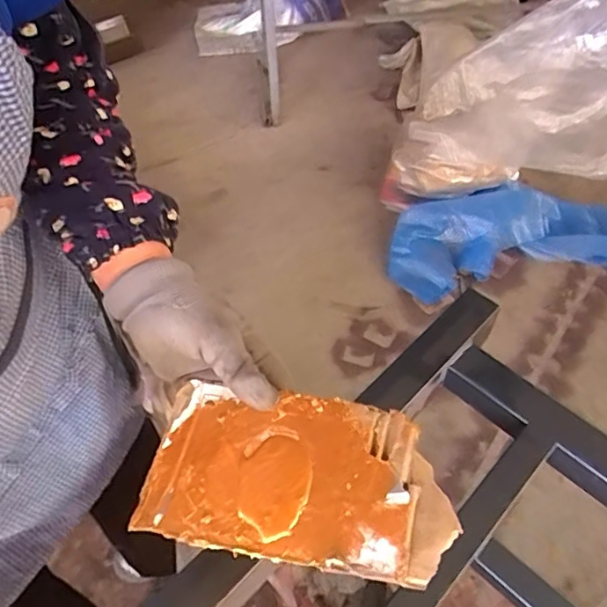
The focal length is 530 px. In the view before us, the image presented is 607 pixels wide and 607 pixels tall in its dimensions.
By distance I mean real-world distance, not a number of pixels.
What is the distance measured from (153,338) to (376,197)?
1563 mm

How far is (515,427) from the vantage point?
48.3 centimetres

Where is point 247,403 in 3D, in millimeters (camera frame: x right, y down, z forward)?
(-38, 69, 366)

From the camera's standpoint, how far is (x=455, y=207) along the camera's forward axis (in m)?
1.66

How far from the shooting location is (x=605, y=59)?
150.0cm

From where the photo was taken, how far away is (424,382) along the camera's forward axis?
49.9cm

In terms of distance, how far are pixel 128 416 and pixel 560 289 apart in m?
1.39

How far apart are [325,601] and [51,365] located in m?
0.32

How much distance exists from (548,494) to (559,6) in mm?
1324

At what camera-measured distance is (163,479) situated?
1.171 ft

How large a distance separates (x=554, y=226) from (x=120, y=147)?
164.6 cm

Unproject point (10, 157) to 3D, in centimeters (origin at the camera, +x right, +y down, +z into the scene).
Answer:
(-14.7, -7.3, 28.1)

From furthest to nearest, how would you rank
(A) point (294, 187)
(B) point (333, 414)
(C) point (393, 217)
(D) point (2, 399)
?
(A) point (294, 187) → (C) point (393, 217) → (D) point (2, 399) → (B) point (333, 414)

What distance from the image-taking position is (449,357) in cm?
50.5

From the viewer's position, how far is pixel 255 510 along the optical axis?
1.079ft

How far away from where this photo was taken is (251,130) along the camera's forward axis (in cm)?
233.7

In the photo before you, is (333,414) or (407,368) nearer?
(333,414)

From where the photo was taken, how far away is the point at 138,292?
1.234 feet

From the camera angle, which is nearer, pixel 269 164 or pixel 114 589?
pixel 114 589

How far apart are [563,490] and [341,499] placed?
3.459 ft

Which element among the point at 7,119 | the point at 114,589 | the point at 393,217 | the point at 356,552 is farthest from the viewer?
the point at 393,217

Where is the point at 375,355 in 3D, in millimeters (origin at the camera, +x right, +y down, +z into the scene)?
(196, 143, 1443)

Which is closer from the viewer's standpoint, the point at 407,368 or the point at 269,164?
the point at 407,368
